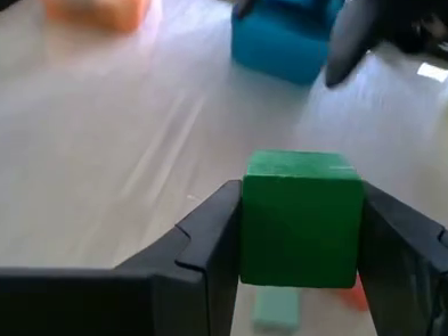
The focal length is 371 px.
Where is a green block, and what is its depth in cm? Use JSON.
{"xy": [301, 217], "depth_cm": 8.8}
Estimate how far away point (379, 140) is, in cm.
40.6
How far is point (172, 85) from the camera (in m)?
0.405
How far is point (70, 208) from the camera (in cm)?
28.4
